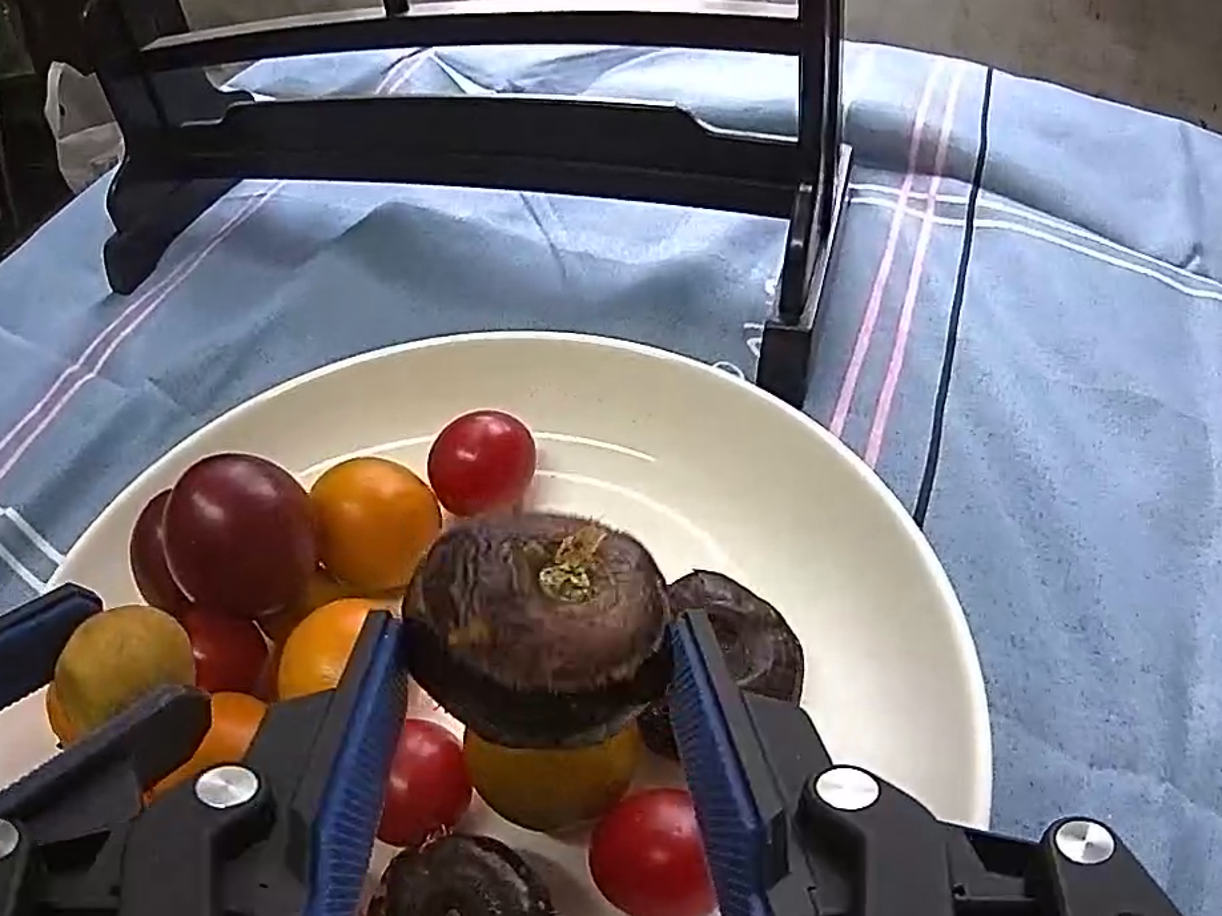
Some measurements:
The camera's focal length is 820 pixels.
[request] 2 centimeters of clearance, enough for the dark brown fruit at x=537, y=622?
[reply] no
[request] Work out how far the dark brown fruit at x=537, y=622 is from the camera's viewpoint. Give it in centimeters. A rough figure will do.
[reply] 12 centimeters
